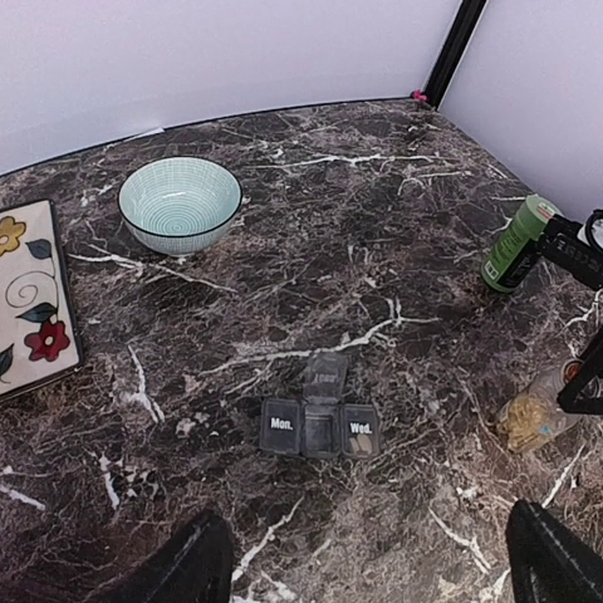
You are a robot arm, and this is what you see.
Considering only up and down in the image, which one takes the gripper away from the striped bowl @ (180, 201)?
down

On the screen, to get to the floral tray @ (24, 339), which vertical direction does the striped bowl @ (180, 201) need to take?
down

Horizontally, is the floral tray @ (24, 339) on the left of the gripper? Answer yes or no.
yes

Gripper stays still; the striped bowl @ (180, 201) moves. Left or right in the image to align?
right

